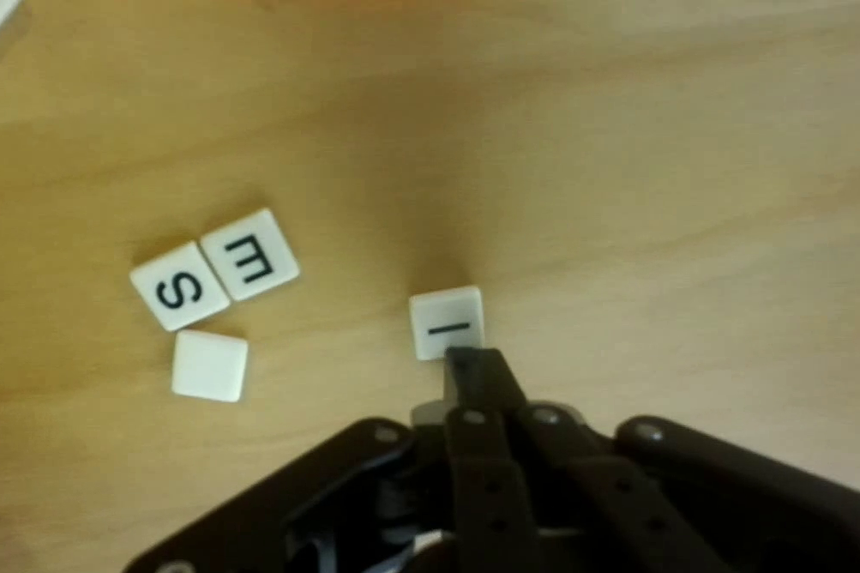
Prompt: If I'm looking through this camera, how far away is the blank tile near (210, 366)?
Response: 17cm

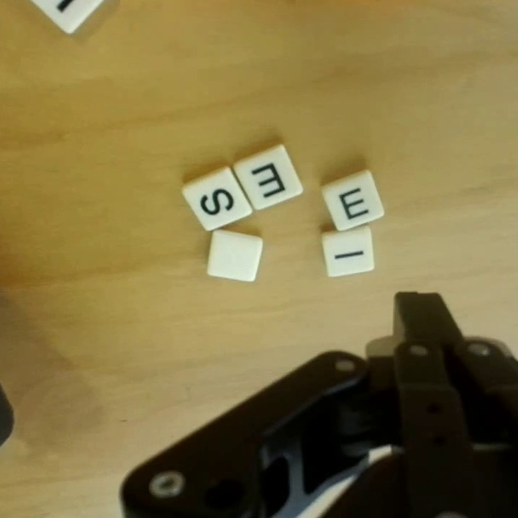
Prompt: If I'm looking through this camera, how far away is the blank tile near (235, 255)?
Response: 20cm

